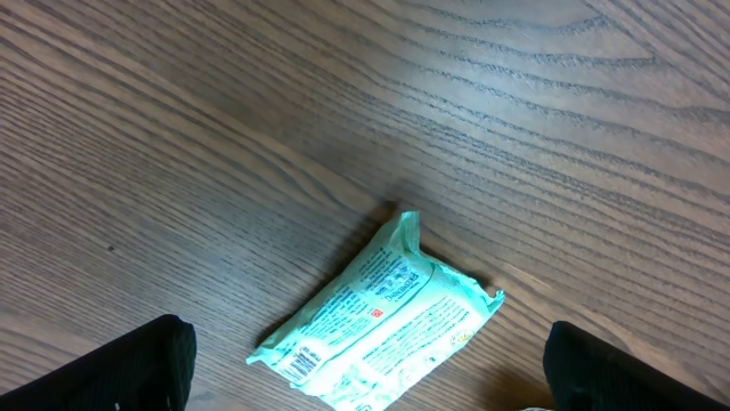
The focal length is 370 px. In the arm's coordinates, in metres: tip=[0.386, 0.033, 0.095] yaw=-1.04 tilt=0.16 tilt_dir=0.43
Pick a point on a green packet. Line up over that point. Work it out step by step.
Green packet: pixel (396, 314)
Where the gripper would land: (361, 213)
Offset right in the image ≈ 0.017 m
Offset up in the image ≈ -0.042 m
Image right, in the arm's axes = (cos(yaw), sin(yaw)) = (cos(-1.04), sin(-1.04)) = (0.506, -0.862)
Image up, in the arm's axes = (-sin(yaw), cos(yaw)) = (0.862, 0.506)
Move = offset right × image right + offset up × image up = 0.017 × (0.506, -0.862) + (-0.042) × (0.862, 0.506) = (-0.028, -0.036) m
Target = tip + move = (0.386, 0.033) + (-0.028, -0.036) = (0.358, -0.003) m
Length of the move = √((-0.028)² + (-0.036)²) = 0.046 m
Already lined up (within 0.02 m)? 0.046 ≥ 0.02, so no
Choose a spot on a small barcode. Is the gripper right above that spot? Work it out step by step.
Small barcode: pixel (302, 365)
Where the gripper would land: (361, 213)
Offset right in the image ≈ -0.031 m
Offset up in the image ≈ -0.080 m
Image right, in the arm's axes = (cos(yaw), sin(yaw)) = (cos(-1.04), sin(-1.04)) = (0.506, -0.862)
Image up, in the arm's axes = (-sin(yaw), cos(yaw)) = (0.862, 0.506)
Move = offset right × image right + offset up × image up = -0.031 × (0.506, -0.862) + (-0.080) × (0.862, 0.506) = (-0.085, -0.014) m
Target = tip + move = (0.386, 0.033) + (-0.085, -0.014) = (0.301, 0.019) m
Length of the move = √((-0.085)² + (-0.014)²) = 0.086 m
Lined up (within 0.02 m)? 0.086 ≥ 0.02, so no
